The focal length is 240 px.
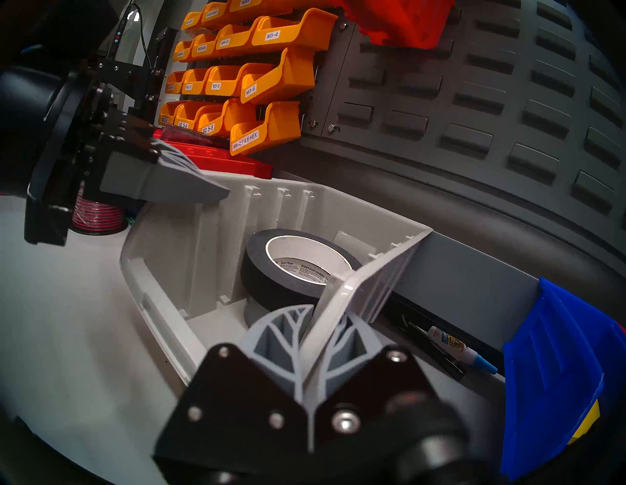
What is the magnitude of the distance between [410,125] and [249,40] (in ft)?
0.877

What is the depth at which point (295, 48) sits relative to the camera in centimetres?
28.4

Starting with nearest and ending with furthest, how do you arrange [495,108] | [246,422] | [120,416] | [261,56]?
[246,422], [120,416], [495,108], [261,56]

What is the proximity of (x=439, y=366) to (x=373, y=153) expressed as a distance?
29.0 centimetres

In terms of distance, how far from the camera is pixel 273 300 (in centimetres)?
16.4

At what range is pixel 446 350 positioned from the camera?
296 millimetres

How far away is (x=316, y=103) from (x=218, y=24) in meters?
0.294

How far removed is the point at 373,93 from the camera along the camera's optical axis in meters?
0.293

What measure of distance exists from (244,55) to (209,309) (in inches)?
18.08

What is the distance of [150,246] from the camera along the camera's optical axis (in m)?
0.155

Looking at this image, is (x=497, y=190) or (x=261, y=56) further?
(x=261, y=56)

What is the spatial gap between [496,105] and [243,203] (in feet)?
0.918

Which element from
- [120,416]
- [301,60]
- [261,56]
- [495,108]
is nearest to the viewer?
[120,416]

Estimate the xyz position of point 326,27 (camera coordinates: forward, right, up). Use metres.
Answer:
(0.288, 0.024, 0.296)

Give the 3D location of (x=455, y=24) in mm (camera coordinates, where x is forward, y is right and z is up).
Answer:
(218, 174, 257)

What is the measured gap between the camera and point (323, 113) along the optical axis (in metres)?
0.340

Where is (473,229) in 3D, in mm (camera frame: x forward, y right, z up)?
(248, 183, 13)

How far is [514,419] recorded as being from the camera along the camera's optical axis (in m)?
0.110

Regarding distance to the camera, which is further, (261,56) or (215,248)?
(261,56)

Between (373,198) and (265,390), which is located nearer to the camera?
(265,390)

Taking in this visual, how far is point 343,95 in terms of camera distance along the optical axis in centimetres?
31.9

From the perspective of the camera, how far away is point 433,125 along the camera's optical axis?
0.838 ft

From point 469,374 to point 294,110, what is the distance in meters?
0.439
